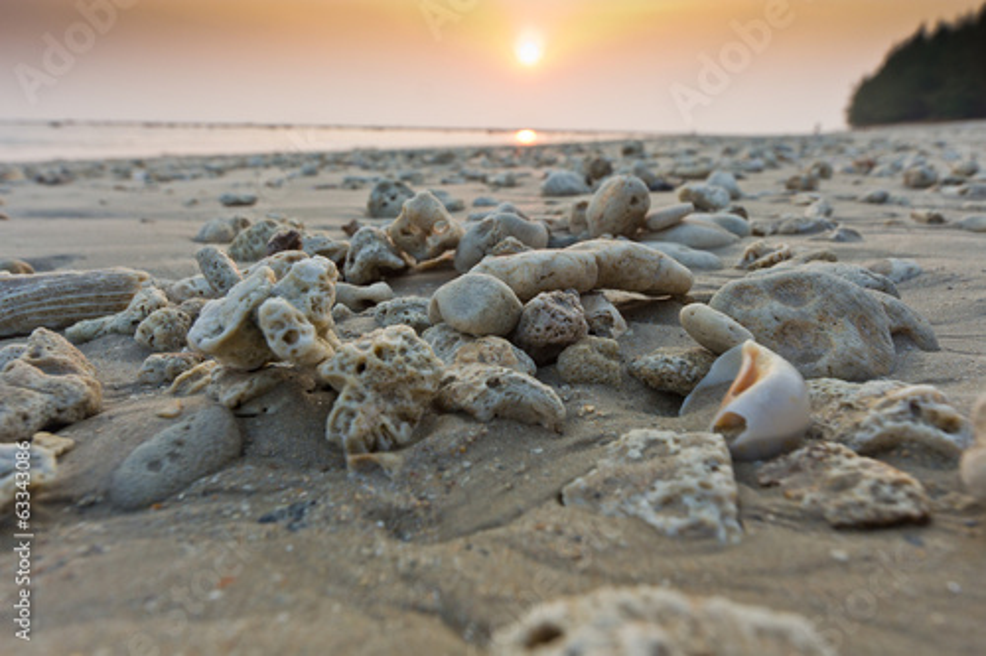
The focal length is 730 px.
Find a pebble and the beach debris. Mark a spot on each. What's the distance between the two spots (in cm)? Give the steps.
Pebble: at (176, 458), depth ≈ 27.1 cm
Beach debris: at (657, 627), depth ≈ 15.9 cm
Offset across the image ≈ 15.4 cm
Depth offset = 27.1 − 15.9 = 11.2 cm
Distance = √(offset across the image² + depth offset²) = √(15.4² + 11.2²) = 19.0 cm
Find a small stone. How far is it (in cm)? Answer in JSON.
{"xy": [846, 487], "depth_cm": 23.5}
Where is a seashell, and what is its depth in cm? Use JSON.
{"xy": [758, 402], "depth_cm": 26.4}
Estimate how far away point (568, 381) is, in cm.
34.7
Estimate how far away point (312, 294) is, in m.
0.311
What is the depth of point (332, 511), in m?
0.248
